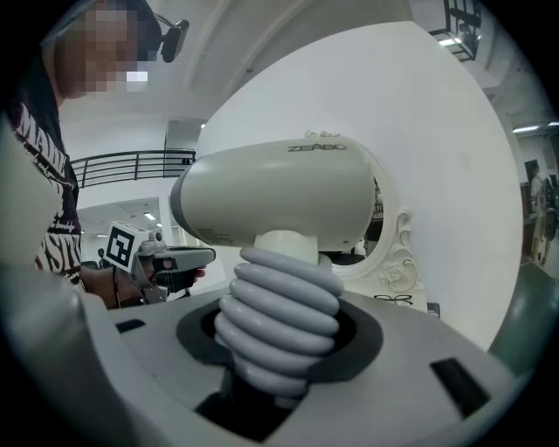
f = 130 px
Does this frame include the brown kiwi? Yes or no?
no
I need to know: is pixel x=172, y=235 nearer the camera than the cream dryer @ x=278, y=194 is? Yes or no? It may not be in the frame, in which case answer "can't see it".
no
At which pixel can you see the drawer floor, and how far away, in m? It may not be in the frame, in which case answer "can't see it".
can't see it
